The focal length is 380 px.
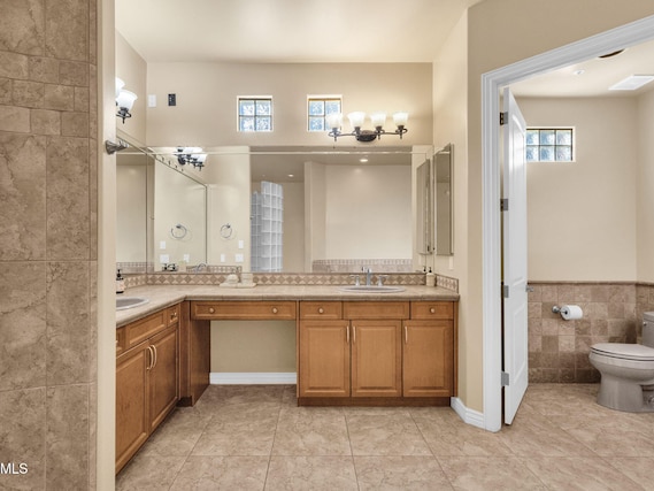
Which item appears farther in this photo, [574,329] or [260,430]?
[574,329]

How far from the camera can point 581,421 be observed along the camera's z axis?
273 centimetres

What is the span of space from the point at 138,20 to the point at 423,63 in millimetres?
2333

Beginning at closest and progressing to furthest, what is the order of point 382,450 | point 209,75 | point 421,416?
point 382,450 < point 421,416 < point 209,75

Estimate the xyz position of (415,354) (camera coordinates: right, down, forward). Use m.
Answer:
(0.65, 0.81, 2.87)

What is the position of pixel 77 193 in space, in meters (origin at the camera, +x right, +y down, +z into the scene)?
(-0.93, -0.19, 1.39)

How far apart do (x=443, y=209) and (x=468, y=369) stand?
4.09 feet

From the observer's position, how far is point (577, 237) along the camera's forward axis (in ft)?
11.5

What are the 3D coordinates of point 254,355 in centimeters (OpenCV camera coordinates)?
(-64, 98, 338)

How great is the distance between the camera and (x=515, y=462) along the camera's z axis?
2.19 metres

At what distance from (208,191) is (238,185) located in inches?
10.6

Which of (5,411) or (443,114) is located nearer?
(5,411)

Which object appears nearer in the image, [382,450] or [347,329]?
[382,450]

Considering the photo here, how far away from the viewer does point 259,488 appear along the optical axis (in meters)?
1.92

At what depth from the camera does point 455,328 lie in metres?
2.88

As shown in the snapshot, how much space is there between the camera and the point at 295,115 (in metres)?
3.45

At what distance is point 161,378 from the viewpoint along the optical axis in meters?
2.43

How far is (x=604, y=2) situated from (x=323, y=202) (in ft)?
7.11

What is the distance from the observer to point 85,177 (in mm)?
1399

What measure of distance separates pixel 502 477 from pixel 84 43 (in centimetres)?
276

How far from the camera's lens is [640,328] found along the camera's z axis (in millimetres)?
3441

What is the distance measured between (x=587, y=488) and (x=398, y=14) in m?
3.07

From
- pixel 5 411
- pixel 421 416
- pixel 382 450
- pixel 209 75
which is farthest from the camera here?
pixel 209 75
